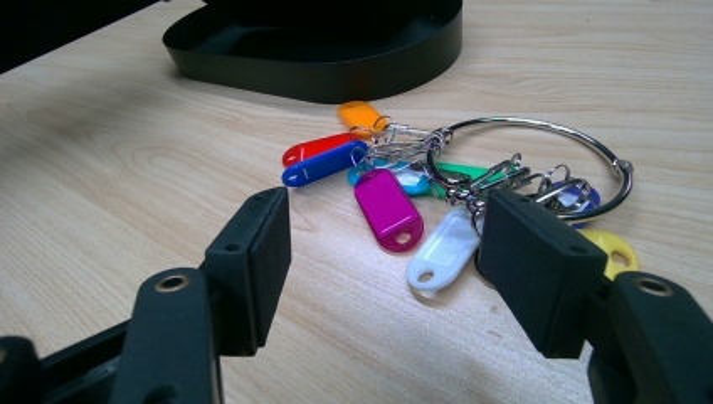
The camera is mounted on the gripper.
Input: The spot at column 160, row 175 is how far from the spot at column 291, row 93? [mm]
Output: 105 mm
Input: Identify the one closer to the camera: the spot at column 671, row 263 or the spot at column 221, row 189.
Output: the spot at column 671, row 263
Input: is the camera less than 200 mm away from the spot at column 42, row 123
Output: no
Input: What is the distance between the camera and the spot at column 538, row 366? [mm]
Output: 113 mm
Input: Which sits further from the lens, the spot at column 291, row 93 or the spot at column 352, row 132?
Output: the spot at column 291, row 93
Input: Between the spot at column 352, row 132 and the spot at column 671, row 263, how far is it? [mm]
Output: 155 mm
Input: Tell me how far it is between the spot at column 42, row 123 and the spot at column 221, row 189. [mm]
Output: 251 mm
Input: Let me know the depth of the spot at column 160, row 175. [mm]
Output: 232 mm
